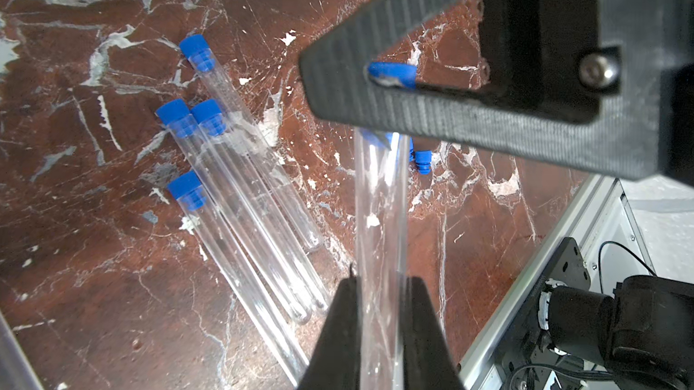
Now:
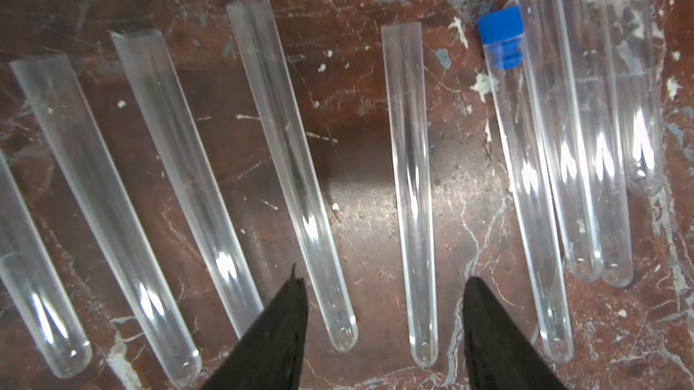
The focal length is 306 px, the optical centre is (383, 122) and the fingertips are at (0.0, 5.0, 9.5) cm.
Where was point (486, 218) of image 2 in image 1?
[222, 318]
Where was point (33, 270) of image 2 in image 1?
out of view
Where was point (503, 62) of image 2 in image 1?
[192, 205]
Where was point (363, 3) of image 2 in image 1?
[66, 200]
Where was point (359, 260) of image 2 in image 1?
out of view
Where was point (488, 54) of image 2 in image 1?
[181, 203]
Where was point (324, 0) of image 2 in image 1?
[22, 209]
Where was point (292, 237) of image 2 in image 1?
out of view
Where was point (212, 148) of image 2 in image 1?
out of view
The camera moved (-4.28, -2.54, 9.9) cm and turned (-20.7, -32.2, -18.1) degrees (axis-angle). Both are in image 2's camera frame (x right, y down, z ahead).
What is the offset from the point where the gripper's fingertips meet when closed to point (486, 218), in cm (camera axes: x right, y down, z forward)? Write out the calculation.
In image 1: (222, 318)
Lens distortion: small
Without the rotation = (222, 318) rotated by (20.7, 32.2, 18.1) degrees = (388, 151)
Parallax in x = 388 − 486 = -98 px
Pixels from centre = 388 − 383 = 5 px
Depth = (focal length × move right − pixels from centre × move ahead) ÷ parallax = (306 × (-4.28) − 5 × 9.9) ÷ (-98) = (-1309.68 − 49.5) ÷ (-98) = -1359.18 ÷ (-98) = 13.9 cm
Right of the camera ≈ 4.7 cm
Down from the camera ≈ 4.1 cm
Offset = (right, down, depth) − fingertips = (4.7, 4.1, 13.9) − (0.0, 5.0, 9.5) = (4.7, -0.9, 4.4) cm
If I closed now, would that point be between the fingertips? no
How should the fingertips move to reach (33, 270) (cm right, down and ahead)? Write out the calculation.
In image 1: out of view, so can't triangulate
Depth ≈ 14.0 cm
Right of the camera ≈ -16.1 cm
Down from the camera ≈ 6.4 cm
Offset = (right, down, depth) − fingertips = (-16.1, 6.4, 14.0) − (0.0, 5.0, 9.5) = (-16.1, 1.4, 4.5) cm
If I closed now, would that point be between the fingertips? no
